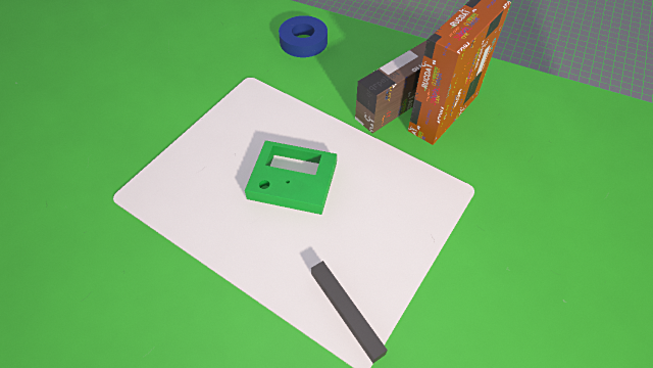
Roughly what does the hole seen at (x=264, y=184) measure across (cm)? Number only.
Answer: 1.2
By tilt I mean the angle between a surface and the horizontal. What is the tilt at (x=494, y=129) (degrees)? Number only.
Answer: 0
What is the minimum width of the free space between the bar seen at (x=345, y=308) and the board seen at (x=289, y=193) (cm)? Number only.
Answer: 6.1
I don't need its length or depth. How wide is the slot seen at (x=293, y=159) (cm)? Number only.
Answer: 2.9
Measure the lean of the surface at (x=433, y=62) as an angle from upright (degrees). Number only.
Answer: 0
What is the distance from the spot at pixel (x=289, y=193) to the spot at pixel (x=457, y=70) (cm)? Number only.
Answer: 21.4
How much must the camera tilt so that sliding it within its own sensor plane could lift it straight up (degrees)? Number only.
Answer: 55
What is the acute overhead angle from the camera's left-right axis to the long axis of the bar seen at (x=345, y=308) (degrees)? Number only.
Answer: 57
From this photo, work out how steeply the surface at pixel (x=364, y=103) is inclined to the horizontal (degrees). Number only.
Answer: 90
